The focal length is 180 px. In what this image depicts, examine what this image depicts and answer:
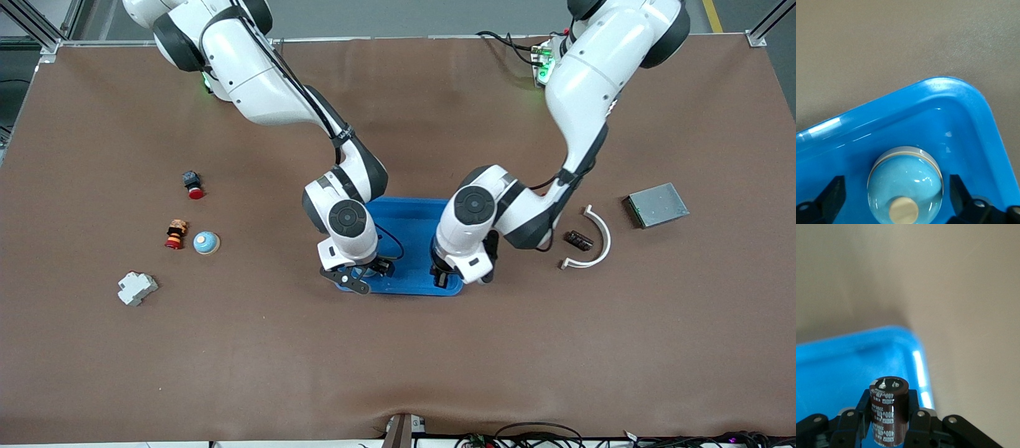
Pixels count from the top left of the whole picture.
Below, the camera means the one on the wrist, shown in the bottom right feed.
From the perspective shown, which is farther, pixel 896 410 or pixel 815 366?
pixel 815 366

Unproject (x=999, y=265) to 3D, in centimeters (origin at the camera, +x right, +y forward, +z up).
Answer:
(11.2, 22.4, 8.6)

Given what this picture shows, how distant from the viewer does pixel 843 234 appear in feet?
0.64

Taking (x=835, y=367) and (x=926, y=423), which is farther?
(x=835, y=367)

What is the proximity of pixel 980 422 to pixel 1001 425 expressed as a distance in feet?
0.11

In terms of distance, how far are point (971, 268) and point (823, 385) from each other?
0.23 meters

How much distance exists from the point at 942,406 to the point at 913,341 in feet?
0.39

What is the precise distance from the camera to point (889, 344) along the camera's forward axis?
0.22m

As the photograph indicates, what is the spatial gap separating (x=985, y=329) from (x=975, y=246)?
101mm

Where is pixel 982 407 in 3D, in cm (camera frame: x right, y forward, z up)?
(10.6, 26.1, -10.3)

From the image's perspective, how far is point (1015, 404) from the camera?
26.7cm

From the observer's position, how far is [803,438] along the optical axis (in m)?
0.09

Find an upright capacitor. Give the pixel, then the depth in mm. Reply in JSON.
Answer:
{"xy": [888, 410], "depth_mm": 125}

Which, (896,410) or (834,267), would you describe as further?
(834,267)

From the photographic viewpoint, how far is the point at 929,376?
24.0 cm

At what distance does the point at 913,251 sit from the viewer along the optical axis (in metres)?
0.21

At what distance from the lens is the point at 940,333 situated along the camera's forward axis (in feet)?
0.76

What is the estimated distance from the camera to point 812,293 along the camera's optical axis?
7.95 inches
